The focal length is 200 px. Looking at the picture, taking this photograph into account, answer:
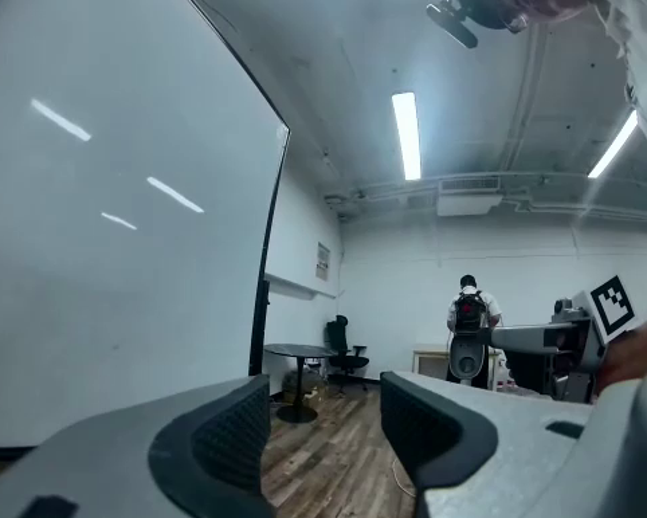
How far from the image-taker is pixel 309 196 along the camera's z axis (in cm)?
307.8

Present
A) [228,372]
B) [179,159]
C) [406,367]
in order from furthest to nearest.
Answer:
[406,367]
[228,372]
[179,159]

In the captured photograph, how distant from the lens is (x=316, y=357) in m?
1.755

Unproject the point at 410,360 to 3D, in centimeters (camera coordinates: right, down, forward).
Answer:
(145.5, 168.5, 299.1)

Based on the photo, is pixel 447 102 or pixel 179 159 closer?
pixel 179 159

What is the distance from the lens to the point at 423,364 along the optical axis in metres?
2.523

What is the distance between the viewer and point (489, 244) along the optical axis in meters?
2.997

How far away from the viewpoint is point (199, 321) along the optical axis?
14.22 inches

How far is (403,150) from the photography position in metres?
2.067

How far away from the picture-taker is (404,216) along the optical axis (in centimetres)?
377.8

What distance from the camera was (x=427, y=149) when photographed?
2.586 m

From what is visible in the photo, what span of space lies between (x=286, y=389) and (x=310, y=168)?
3.078 metres

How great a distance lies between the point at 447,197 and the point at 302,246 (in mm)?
2294

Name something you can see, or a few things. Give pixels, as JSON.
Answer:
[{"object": "whiteboard", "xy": [70, 203]}, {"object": "backpack", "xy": [470, 307]}]

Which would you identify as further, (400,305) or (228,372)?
(400,305)

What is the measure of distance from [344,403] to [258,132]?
287.3cm

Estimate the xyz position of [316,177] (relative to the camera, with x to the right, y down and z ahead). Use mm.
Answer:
(-116, -1263, 3065)

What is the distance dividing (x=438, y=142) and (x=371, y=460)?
366.5 cm
